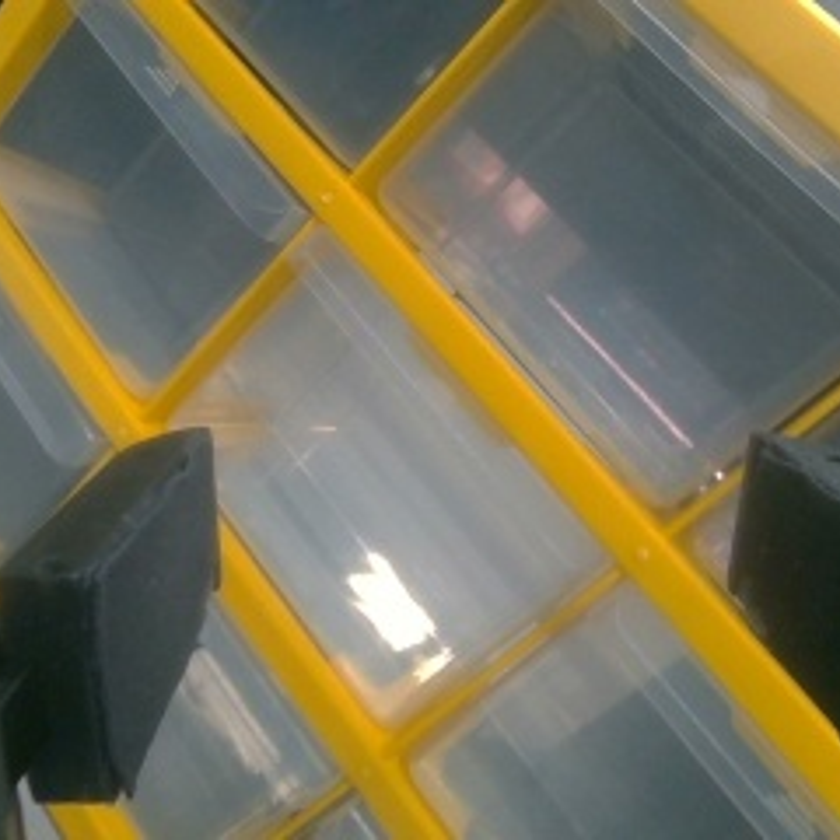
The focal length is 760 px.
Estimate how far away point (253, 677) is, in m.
0.216
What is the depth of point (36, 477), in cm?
25.4
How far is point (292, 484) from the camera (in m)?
0.222
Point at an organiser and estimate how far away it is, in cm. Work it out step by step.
Location: (659, 236)
Edges: (502, 56), (810, 391)
Span in the image = √((810 - 502)² + (391 - 56)²) = 455 px
Actual span ≈ 11.0 cm
Distance from the camera = focal length × actual span / span in the image = 760 × 11.0 / 455 = 18.4 cm
